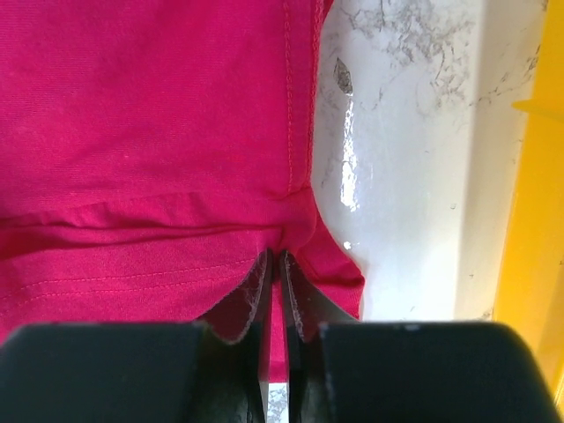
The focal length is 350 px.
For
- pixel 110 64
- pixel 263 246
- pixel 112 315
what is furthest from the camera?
pixel 112 315

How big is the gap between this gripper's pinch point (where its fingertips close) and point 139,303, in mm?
73

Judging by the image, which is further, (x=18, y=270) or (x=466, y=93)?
(x=18, y=270)

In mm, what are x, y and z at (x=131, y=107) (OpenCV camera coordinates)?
(-55, -39, 126)

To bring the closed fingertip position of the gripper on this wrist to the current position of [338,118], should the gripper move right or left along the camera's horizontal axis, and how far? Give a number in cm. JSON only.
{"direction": "right", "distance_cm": 2.5}

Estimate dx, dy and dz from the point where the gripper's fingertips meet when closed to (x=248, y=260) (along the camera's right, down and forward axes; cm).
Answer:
(-1.2, 0.1, 0.6)

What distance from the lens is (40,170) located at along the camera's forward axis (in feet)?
0.451

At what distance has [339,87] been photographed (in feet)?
0.421

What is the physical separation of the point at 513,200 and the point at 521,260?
0.082 ft

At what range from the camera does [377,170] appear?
0.142m

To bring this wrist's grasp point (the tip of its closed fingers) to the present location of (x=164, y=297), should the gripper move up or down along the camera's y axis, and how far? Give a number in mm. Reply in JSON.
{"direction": "down", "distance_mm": 20}

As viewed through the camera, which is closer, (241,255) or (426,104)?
(426,104)

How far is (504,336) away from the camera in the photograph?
3.3 cm

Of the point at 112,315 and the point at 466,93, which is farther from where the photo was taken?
the point at 112,315

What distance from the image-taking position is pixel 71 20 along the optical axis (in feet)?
0.365

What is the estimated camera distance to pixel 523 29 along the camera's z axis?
11.7cm

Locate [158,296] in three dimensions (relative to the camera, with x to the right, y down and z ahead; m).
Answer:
(-0.059, 0.040, 0.165)

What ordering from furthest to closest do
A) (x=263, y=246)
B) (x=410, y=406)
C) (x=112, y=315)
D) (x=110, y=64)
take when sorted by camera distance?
(x=112, y=315), (x=263, y=246), (x=110, y=64), (x=410, y=406)

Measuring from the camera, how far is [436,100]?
129 mm

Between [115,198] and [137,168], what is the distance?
0.018 meters

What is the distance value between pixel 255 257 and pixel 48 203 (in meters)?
0.090

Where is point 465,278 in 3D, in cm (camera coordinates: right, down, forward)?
(8.9, 3.1, 16.4)

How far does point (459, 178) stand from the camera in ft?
0.465

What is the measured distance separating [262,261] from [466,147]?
9.3cm

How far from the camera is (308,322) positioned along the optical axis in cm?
8.1

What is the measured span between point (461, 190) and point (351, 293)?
0.216ft

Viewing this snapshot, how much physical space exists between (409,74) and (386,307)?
111mm
